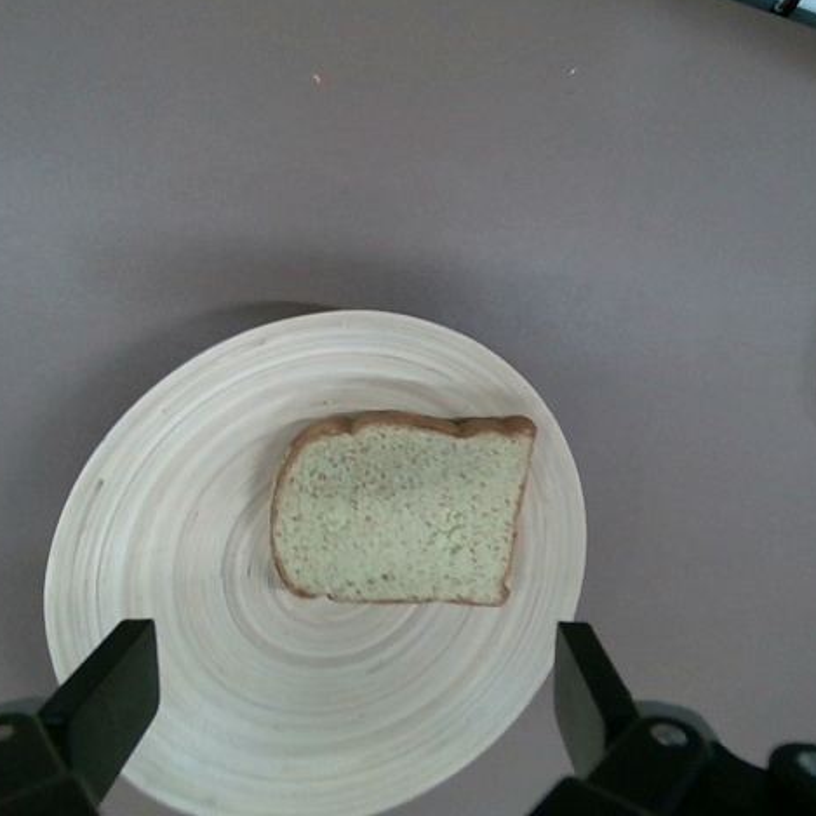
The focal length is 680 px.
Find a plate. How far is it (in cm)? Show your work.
Position in the image: (307, 707)
Opposite edges: (49, 563), (583, 563)
Size in pixels = 583 - 49 = 534 px
Real size ≈ 30.1 cm
Distance from the camera = focal length · real size / size in pixels = 680 · 30.1 / 534 = 38.3 cm
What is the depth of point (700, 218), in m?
0.45
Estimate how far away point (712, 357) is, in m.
0.48
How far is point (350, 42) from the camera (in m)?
0.35
